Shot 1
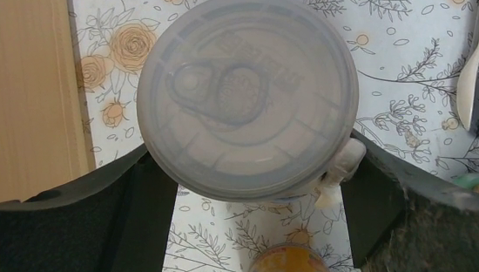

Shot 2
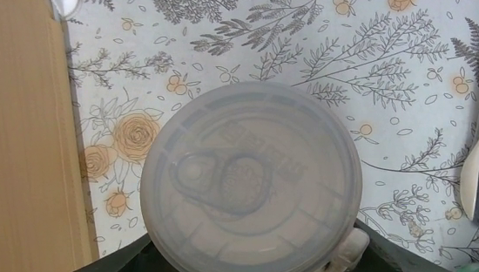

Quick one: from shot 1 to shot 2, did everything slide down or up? Down
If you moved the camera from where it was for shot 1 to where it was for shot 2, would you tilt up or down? Up
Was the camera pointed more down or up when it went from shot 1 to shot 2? Up
